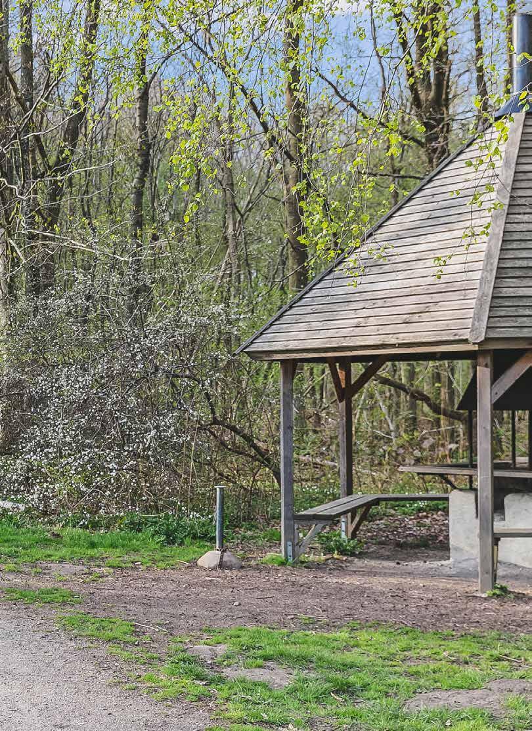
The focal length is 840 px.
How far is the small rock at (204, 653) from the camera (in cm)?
600.0
